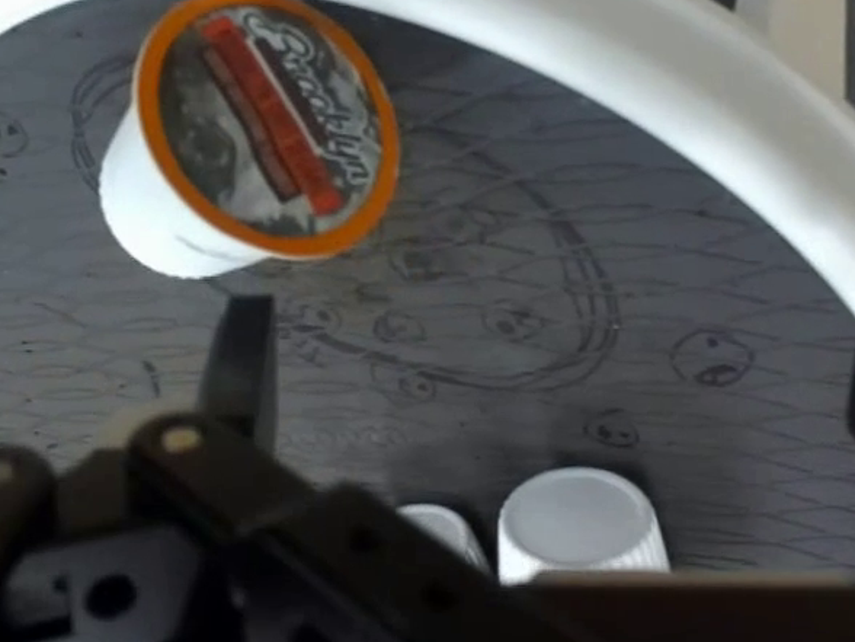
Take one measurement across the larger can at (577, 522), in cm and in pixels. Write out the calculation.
Real span ≈ 3.6 cm
Opposite edges: (496, 529), (656, 516)
Span in pixels = sqrt((656 - 496)^2 + (529 - 516)^2) = 161 px
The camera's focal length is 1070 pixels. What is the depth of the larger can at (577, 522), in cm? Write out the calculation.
Distance = focal length * real span / span in pixels = 1070 * 3.6 / 161 = 23.9 cm
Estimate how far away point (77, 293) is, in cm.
28.2
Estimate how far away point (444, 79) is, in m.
0.200
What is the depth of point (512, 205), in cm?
21.6
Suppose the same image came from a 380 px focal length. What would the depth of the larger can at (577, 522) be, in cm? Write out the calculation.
Distance = focal length * real span / span in pixels = 380 * 3.6 / 161 = 8.5 cm
